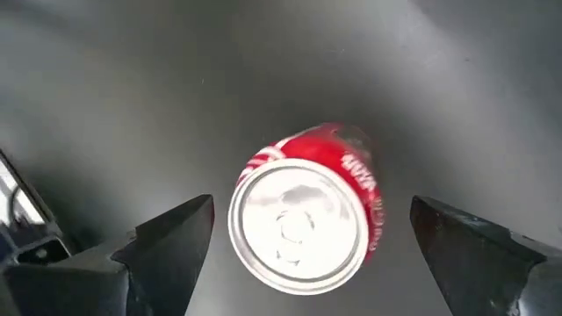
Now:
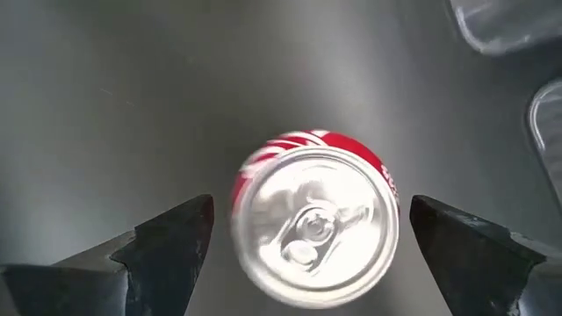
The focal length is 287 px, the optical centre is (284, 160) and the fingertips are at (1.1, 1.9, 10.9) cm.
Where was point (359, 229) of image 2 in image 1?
[334, 230]
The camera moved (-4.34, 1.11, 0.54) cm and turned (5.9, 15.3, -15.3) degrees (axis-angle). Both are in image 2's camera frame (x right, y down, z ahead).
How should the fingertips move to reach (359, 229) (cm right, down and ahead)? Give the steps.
Same point in image 1: (334, 230)
Lens distortion: small
Without the rotation = (334, 230) rotated by (-5.9, -15.3, 15.3) degrees = (233, 263)
Parallax in x = 233 - 359 = -126 px
Pixels from centre = 233 - 284 = -51 px
Depth = (focal length * move right - pixels from centre * move ahead) / parallax = (287 * (-4.34) - (-51) * 0.54) / (-126) = (-1245.58 - (-27.54)) / (-126) = -1218.04 / (-126) = 9.7 cm
Right of the camera = (x - centre x) * depth / focal length = (359 - 284) * 9.7 / 287 = 2.5 cm
Down from the camera = (y - centre y) * depth / focal length = (229 - 160) * 9.7 / 287 = 2.3 cm
Offset = (right, down, depth) - fingertips = (2.5, 2.3, 9.7) - (1.1, 1.9, 10.9) = (1.4, 0.4, -1.2) cm
Would closing now pinch that exact spot? yes
